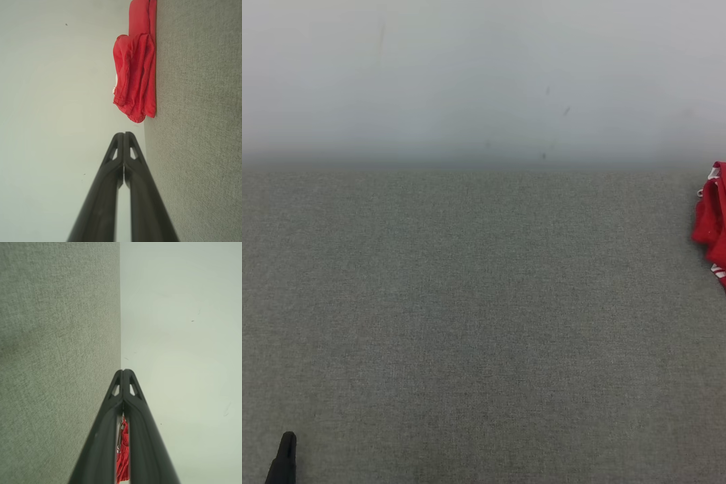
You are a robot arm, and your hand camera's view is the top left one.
How far is the garment near [135, 70] from me, looking through this camera? Tell me briefly.
=> Close to 28 centimeters.
What depth does the camera see point [11, 151] at? Answer in a sentence.
=> The depth is 62 centimeters.
In this picture, how far from the camera is point [143, 78]? Tell me briefly.
=> 28 centimeters or so.
Depth reading at point [31, 198]? Tell me briefly.
=> 71 centimeters or so.
Say the depth of point [225, 111]. Answer in a sentence.
=> It's 13 centimeters away.
Distance of point [31, 17] relative to the garment near [135, 70]? Tell me briefly.
=> About 40 centimeters.
Estimate the distance from the camera to point [31, 17]. Answer in a sentence.
=> I'd estimate 48 centimeters.
